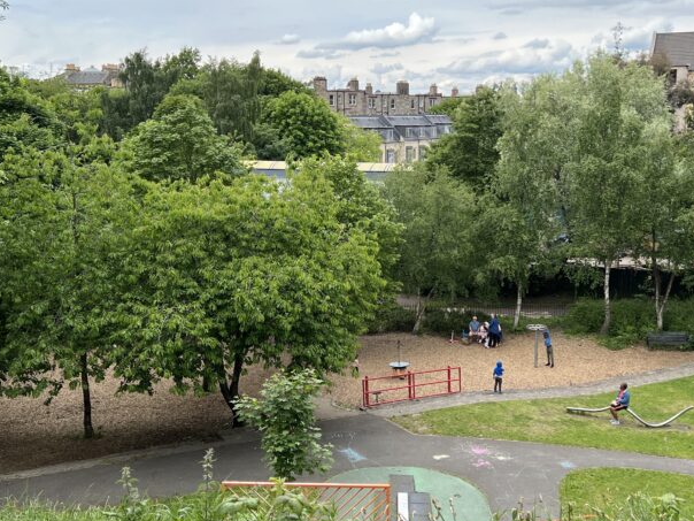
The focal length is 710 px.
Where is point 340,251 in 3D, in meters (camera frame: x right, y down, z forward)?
(-0.13, -0.21, 16.56)

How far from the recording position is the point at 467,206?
1017 inches

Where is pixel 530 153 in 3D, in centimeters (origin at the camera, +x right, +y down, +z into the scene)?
(683, -397, 2626)

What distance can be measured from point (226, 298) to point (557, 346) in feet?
47.0

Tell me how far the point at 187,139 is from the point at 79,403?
31.6 ft

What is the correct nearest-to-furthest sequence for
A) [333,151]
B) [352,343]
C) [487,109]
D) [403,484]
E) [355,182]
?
[403,484] < [352,343] < [355,182] < [487,109] < [333,151]

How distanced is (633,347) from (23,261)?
19337 mm

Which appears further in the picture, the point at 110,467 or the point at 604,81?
the point at 604,81

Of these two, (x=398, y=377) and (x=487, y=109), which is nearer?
(x=398, y=377)

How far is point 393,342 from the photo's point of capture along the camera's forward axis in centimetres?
2668

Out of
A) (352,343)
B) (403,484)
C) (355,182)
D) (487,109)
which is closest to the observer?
(403,484)

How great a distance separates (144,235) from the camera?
599 inches

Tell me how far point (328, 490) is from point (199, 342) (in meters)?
4.20

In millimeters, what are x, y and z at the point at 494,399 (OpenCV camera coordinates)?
(3999, 3757, 19000)

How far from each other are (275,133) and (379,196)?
86.8 ft

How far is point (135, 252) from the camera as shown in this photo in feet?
49.9

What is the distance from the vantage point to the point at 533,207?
86.8 ft

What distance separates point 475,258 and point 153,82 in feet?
103

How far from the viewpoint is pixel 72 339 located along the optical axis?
14858 millimetres

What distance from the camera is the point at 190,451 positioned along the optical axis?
52.0ft

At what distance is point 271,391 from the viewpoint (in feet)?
37.3

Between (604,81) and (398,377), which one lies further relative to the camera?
(604,81)

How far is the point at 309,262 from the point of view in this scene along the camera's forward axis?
1555 cm
